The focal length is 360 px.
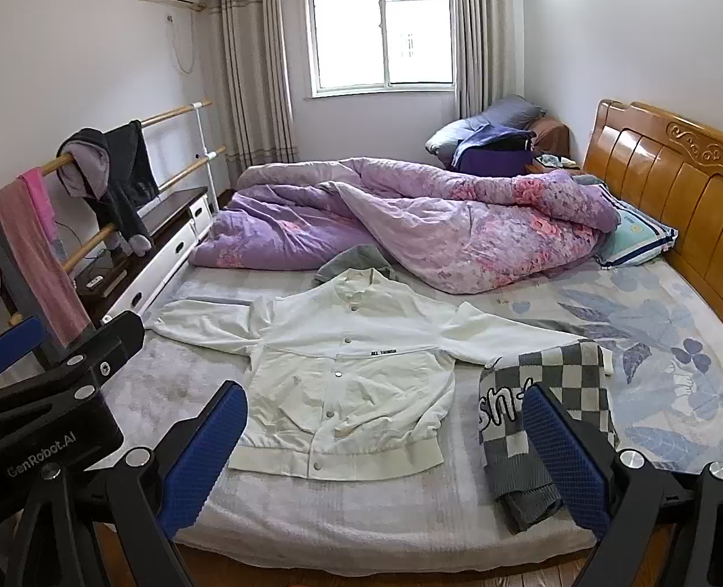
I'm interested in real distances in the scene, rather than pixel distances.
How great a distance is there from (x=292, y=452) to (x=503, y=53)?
3584 mm

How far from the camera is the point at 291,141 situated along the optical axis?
3.266m

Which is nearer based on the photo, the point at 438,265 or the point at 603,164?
the point at 438,265

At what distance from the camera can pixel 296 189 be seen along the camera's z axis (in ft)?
5.096

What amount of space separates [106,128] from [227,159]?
1.697 m

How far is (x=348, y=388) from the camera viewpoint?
80.7 centimetres

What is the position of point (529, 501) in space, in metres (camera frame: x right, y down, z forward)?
(0.286, 0.366, 0.492)

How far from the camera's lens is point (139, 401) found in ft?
2.590

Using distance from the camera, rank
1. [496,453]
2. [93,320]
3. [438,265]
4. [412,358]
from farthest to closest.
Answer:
1. [93,320]
2. [438,265]
3. [412,358]
4. [496,453]

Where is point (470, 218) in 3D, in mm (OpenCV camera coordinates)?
(383, -263, 1192)

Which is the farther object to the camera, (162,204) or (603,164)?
(162,204)

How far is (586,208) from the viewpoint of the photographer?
1035 mm

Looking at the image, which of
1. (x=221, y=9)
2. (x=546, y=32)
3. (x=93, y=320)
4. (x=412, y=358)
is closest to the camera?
(x=412, y=358)

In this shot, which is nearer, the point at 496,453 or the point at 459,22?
the point at 496,453

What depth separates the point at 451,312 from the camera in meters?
1.010

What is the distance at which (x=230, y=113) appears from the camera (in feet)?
10.191

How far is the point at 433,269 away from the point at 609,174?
1269 mm

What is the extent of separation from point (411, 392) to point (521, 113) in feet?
8.367

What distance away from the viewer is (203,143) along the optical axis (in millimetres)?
2642

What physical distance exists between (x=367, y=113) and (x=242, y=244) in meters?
2.471

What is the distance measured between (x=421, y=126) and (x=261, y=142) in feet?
5.279

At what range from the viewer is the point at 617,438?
1.771ft

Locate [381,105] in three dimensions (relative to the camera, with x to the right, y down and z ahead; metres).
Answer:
(0.169, -1.819, 3.094)
